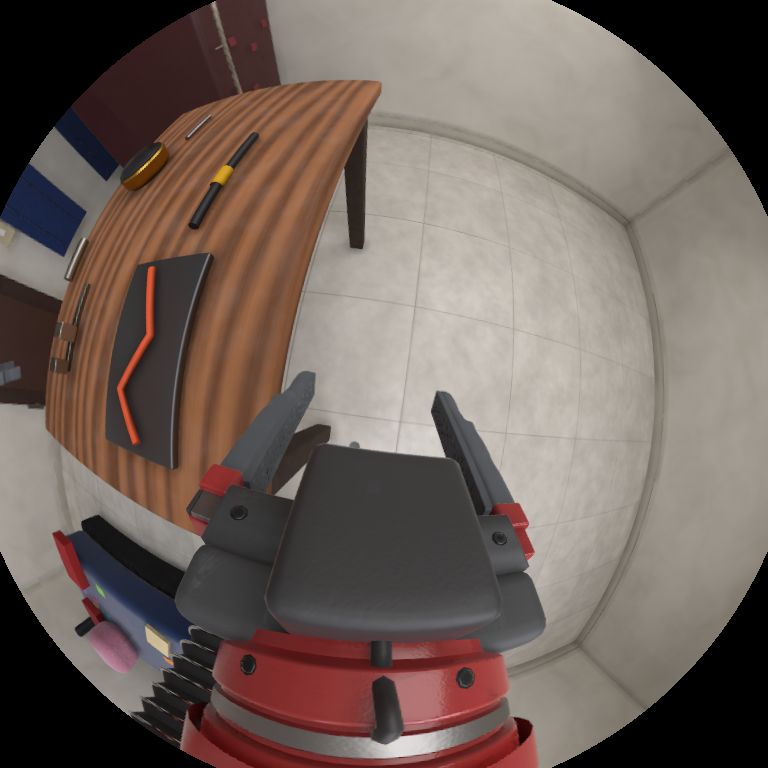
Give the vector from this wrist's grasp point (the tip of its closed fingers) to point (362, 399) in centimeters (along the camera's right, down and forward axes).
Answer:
(-8.1, 5.7, 85.5)

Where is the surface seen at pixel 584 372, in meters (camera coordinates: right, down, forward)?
(1.144, -0.066, 1.123)

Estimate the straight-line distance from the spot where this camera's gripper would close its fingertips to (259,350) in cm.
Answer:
14.2

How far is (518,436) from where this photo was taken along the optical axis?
106.1 centimetres

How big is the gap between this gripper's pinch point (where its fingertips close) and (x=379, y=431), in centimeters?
87.0

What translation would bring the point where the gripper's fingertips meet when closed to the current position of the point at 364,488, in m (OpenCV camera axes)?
(0.003, 0.012, -0.129)

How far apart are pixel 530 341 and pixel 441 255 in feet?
2.01

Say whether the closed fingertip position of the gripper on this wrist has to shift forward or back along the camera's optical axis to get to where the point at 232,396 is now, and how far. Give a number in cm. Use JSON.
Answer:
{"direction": "forward", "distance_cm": 5.9}

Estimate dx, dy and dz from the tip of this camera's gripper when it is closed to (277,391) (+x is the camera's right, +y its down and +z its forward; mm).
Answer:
(-110, 2, 89)

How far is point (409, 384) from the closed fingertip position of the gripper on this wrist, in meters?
0.88

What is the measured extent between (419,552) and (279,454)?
87 millimetres

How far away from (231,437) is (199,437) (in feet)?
0.15

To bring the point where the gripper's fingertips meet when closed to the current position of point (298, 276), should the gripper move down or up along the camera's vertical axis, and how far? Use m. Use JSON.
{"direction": "up", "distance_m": 0.127}

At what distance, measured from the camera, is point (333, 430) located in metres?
1.00

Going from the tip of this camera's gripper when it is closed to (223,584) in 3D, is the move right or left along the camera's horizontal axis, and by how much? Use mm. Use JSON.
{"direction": "left", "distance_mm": 25}

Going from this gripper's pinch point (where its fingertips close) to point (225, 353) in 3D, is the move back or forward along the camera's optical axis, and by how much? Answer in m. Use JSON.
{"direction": "forward", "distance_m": 0.062}

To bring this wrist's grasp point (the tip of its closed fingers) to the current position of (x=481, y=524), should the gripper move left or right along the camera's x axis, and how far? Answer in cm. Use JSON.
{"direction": "right", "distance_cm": 3.3}

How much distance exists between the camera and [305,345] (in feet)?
3.36

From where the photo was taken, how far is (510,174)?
1222 mm

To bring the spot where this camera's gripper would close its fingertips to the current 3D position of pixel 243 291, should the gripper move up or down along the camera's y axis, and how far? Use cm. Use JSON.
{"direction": "up", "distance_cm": 10.8}
